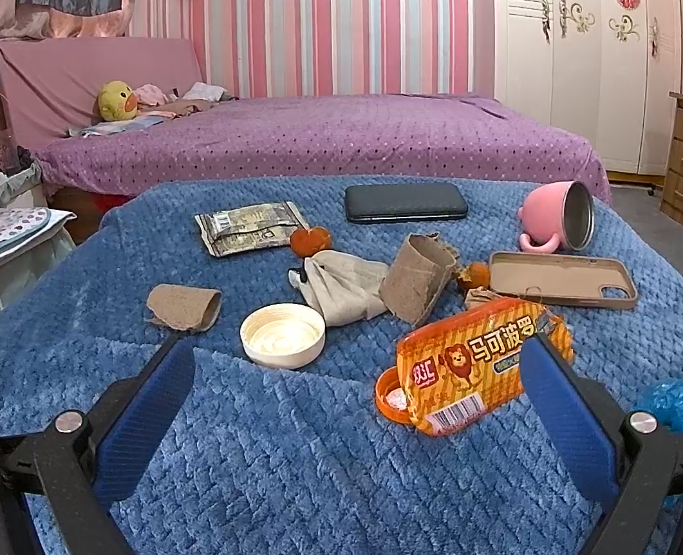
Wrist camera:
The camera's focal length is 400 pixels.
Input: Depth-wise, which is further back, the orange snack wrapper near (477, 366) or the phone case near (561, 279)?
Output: the phone case
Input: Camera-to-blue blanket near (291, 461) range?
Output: 7.9 inches
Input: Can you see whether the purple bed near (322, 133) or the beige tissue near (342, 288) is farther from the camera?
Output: the purple bed
